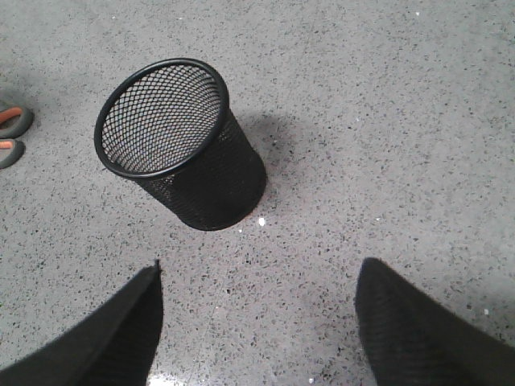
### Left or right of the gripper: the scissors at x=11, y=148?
From what I can see, left.

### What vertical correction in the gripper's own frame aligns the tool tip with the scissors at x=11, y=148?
Shift 3.6 centimeters down.

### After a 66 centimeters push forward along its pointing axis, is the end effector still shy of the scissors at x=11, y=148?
no

